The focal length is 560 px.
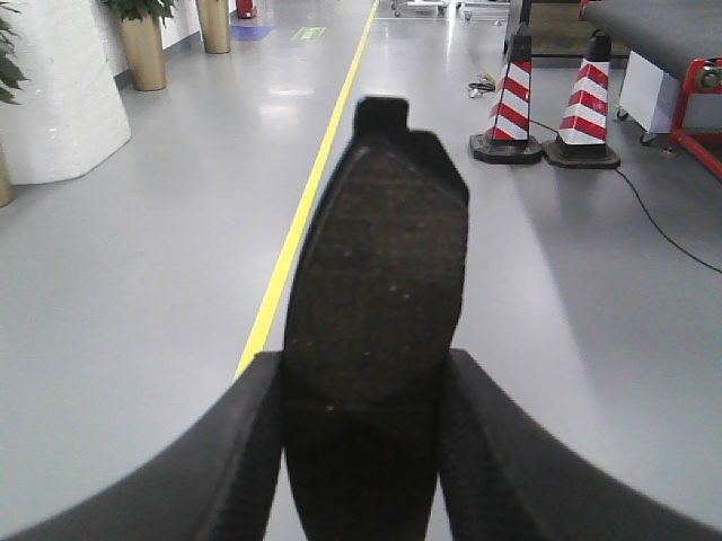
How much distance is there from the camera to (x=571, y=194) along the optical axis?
2.619 m

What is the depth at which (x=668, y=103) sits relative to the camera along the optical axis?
2984 millimetres

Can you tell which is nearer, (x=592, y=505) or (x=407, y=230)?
(x=592, y=505)

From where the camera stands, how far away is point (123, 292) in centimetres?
196.2

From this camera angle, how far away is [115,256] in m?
2.169

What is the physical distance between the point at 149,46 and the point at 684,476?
4068 mm

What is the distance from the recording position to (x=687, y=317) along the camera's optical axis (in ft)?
5.993

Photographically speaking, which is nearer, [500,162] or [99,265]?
[99,265]

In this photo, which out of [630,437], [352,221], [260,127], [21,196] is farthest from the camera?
[260,127]

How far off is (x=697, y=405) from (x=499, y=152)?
1719 millimetres

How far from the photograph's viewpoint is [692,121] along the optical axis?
2.994 metres

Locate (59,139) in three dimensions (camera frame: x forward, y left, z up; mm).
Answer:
(2680, 1431, 544)

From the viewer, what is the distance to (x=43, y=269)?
2089 millimetres

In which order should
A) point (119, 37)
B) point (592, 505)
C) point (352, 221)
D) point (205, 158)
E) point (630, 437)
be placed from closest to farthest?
point (592, 505), point (352, 221), point (630, 437), point (205, 158), point (119, 37)

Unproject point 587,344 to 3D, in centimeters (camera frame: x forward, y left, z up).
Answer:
(171.7, -69.7, -28.1)

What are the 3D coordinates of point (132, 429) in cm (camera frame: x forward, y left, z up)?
(144.0, 58.1, -45.5)

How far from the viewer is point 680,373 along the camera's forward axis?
5.280 feet

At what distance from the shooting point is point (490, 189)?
105.24 inches

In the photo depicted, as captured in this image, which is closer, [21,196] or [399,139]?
[399,139]

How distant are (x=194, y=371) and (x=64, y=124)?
167.9cm

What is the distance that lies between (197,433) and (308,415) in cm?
3.2

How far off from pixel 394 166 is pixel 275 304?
5.907ft

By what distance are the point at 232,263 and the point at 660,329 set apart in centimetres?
148.4
